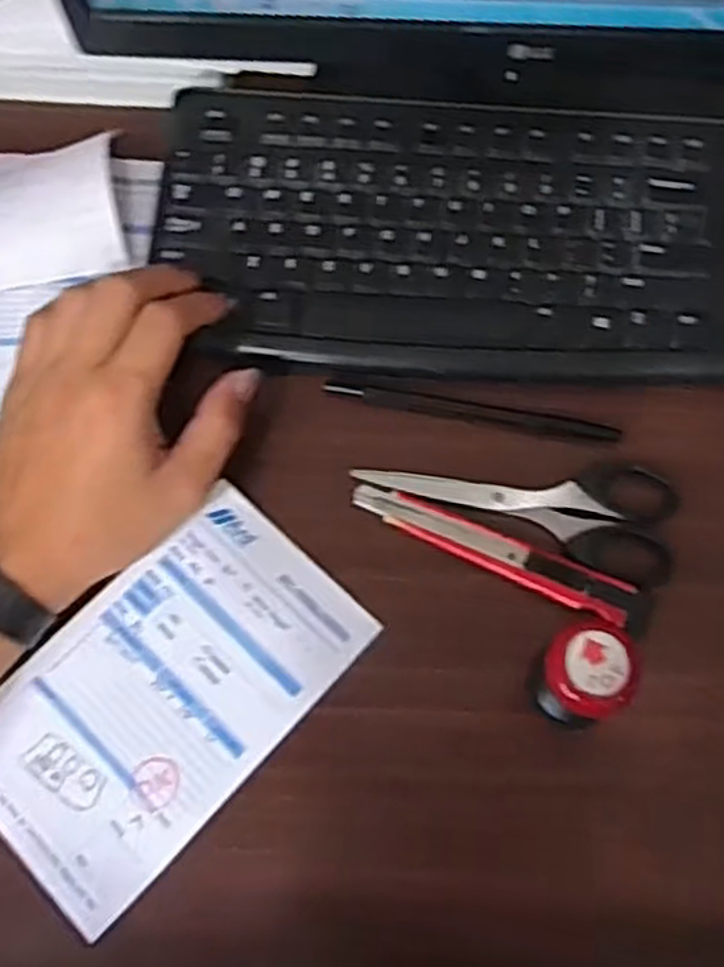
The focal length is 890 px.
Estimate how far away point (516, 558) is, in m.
0.40
